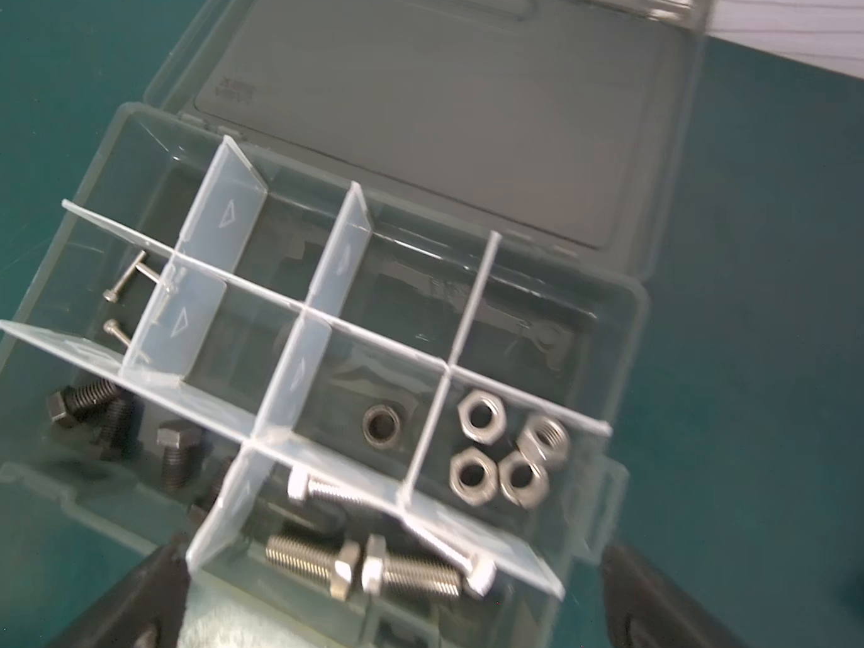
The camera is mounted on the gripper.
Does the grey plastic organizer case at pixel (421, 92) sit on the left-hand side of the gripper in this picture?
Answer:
no
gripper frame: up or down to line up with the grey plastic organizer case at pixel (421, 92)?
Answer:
up
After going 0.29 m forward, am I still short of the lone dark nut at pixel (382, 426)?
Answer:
no
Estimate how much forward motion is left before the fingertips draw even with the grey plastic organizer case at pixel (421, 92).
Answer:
249 mm
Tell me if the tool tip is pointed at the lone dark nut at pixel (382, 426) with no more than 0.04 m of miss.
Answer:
no
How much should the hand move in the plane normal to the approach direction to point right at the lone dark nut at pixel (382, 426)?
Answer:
left by 3 mm / down by 69 mm
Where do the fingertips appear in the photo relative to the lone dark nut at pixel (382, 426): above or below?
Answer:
below
